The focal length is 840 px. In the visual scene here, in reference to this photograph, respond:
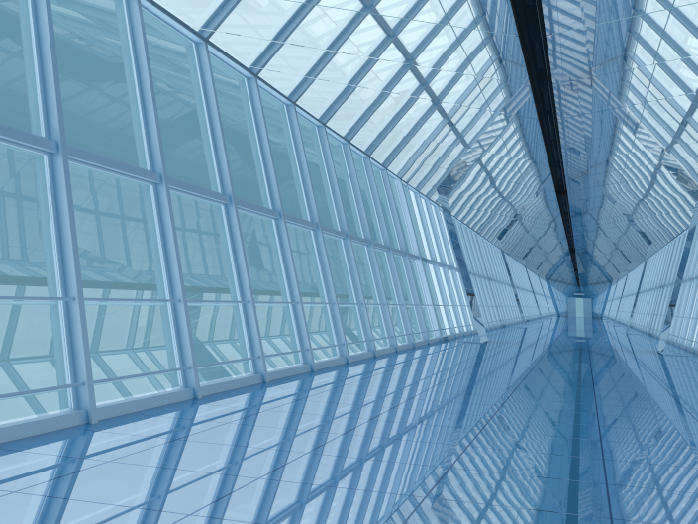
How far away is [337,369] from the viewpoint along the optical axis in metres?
13.5

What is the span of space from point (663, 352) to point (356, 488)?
20.0m

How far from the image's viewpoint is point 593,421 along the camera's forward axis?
29.7 ft

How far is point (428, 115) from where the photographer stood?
13.4 meters

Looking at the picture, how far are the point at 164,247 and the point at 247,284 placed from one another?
2.04m

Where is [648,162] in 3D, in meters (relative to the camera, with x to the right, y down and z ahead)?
(5.92, -1.93, 16.69)

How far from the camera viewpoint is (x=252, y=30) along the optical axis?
404 inches

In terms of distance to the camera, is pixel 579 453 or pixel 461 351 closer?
pixel 579 453

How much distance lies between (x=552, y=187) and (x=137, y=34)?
37.8 feet

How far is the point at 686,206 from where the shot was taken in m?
26.6

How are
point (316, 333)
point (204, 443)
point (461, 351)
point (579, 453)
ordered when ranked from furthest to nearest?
point (316, 333)
point (461, 351)
point (579, 453)
point (204, 443)

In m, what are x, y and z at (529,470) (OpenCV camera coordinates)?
(1.23, 1.35, 6.28)

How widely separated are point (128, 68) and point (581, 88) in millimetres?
34412

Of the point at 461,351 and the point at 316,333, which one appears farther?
the point at 316,333

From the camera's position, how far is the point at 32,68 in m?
44.1

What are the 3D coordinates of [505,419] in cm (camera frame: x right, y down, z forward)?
(152, 146, 884)

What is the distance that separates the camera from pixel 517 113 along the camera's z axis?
11.6 metres

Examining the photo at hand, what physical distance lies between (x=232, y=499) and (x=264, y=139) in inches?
357

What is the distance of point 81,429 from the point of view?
6949 millimetres

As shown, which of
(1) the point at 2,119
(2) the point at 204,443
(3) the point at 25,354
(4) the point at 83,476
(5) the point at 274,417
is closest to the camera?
(4) the point at 83,476

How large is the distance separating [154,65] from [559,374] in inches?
1192

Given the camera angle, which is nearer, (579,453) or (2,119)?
(579,453)

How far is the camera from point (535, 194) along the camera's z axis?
68.5ft
